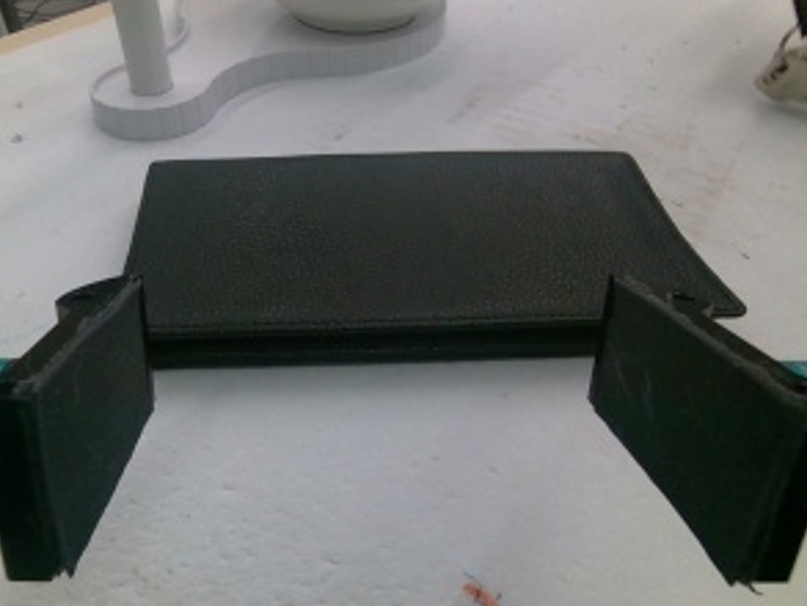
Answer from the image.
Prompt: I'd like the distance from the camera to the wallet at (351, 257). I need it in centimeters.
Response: 19.4 cm

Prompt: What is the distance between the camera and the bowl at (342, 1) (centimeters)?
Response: 31.0 cm

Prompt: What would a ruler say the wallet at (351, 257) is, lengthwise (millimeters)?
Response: 187 mm

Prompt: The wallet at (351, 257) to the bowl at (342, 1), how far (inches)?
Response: 7.2 in

